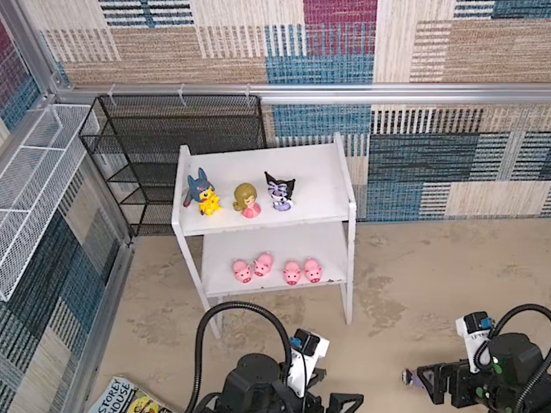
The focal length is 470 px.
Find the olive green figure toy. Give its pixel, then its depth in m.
(244, 193), 0.752 m
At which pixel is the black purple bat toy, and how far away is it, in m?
(280, 191), 0.746 m
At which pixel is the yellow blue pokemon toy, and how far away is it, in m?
(201, 191), 0.750 m
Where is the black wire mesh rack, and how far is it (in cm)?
(137, 141), 106.4 cm
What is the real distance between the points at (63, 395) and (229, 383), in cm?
58.9
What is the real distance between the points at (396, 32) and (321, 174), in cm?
30.8
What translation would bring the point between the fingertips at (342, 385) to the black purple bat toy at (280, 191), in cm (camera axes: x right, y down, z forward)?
-9.8, -31.5, -3.3
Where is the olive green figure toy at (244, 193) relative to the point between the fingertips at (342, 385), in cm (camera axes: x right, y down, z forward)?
-15.5, -31.2, -2.7
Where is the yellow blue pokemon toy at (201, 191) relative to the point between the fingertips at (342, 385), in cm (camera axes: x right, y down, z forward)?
-22.4, -31.5, -2.9
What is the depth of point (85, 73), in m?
0.94
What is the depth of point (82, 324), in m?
1.06
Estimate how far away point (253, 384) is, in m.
0.59
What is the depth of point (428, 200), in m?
1.23
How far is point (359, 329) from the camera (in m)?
1.03
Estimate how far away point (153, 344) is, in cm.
101.7
